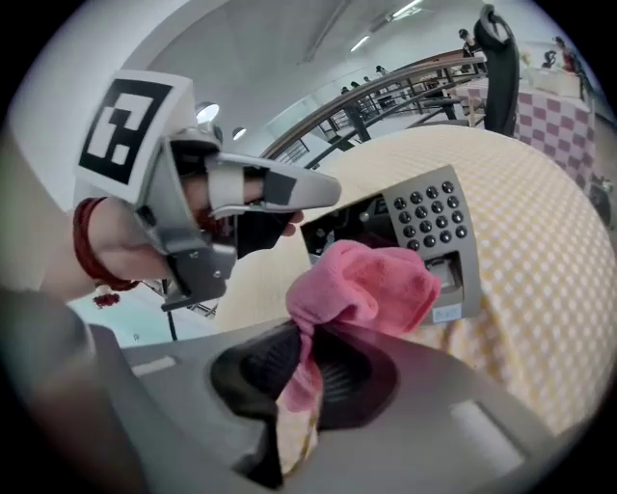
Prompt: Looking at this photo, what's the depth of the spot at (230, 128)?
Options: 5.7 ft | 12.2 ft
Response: 12.2 ft

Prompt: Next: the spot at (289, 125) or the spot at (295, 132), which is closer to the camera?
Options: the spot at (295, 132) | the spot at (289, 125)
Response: the spot at (295, 132)

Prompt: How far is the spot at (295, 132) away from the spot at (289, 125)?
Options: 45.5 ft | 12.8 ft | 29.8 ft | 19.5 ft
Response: 19.5 ft

